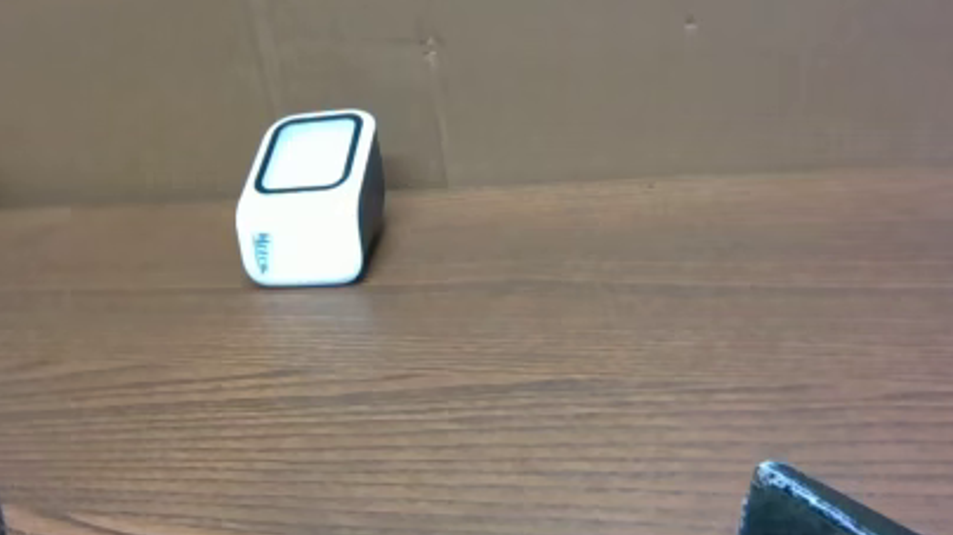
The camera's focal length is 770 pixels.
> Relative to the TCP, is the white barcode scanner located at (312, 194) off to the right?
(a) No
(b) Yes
(a)
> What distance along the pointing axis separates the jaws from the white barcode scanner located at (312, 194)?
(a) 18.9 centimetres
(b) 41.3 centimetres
(b)
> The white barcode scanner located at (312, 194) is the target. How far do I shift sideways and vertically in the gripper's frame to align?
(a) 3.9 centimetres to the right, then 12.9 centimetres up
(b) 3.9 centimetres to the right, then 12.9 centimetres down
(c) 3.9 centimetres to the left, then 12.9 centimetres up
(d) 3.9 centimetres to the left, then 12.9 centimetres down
(d)
